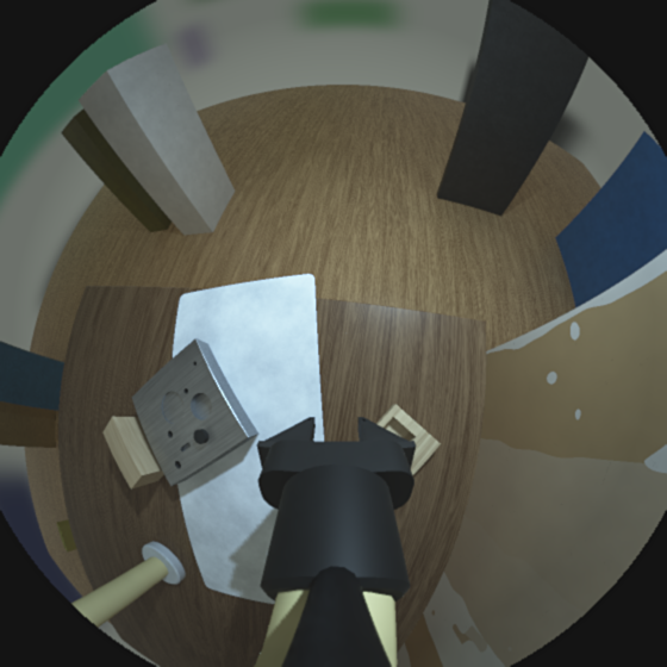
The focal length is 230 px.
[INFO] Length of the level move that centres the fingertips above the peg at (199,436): 0.166 m
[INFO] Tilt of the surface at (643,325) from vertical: 0 degrees
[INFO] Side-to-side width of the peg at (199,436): 0.018 m
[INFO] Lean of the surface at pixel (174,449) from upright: 90 degrees
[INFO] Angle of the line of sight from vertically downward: 17 degrees
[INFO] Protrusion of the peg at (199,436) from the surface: 0.008 m
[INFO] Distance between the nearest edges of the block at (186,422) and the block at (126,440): 0.015 m
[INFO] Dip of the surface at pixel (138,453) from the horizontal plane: 90 degrees
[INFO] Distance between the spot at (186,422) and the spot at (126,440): 0.114 m
